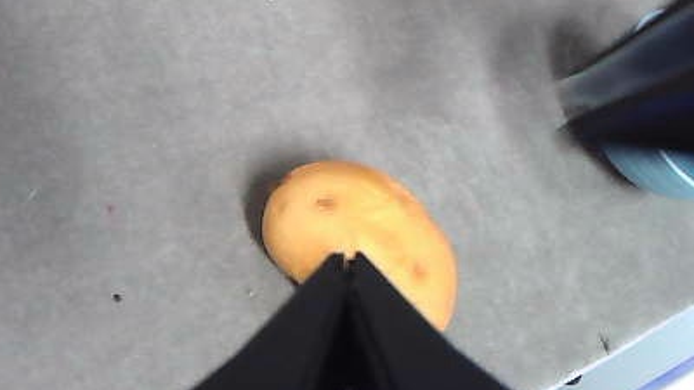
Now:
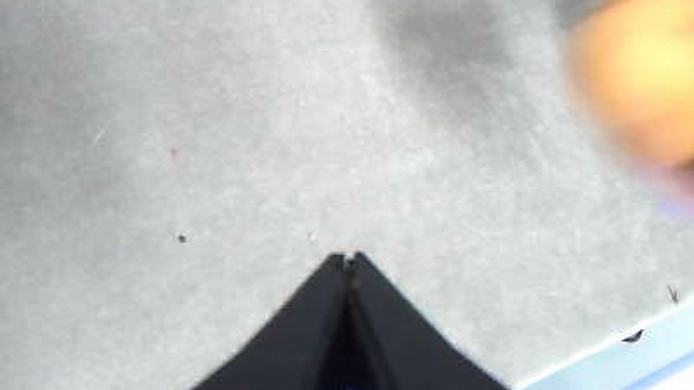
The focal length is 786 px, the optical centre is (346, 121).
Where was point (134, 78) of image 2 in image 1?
[71, 135]
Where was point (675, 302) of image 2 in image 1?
[607, 350]
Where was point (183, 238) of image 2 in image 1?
[118, 297]
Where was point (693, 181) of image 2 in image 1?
moved
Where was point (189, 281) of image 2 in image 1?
[124, 341]
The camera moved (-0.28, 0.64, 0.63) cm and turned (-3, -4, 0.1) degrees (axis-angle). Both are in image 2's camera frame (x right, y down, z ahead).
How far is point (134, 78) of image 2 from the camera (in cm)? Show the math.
Match in image 1: (71, 135)
Lens distortion: small
With the camera's turn undone = (71, 135) rotated by (3, 4, -0.1) degrees = (131, 94)
Parallax in y = 94 - 78 = 16 px
Pixels from centre = 94 - 121 = -27 px
Depth = (focal length · move down - pixels from centre · move ahead) / parallax = (786 · 0.64 - (-27) · 0.63) / 16 = (503.04 - (-17.01)) / 16 = 520.05 / 16 = 32.5 cm
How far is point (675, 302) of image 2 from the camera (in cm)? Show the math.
Match in image 1: (607, 350)
Lens distortion: small
With the camera's turn undone = (607, 350) rotated by (3, 4, -0.1) degrees = (666, 311)
Parallax in x = 666 - 675 = -9 px, too small to triangulate
Estimated depth ≈ 42.5 cm
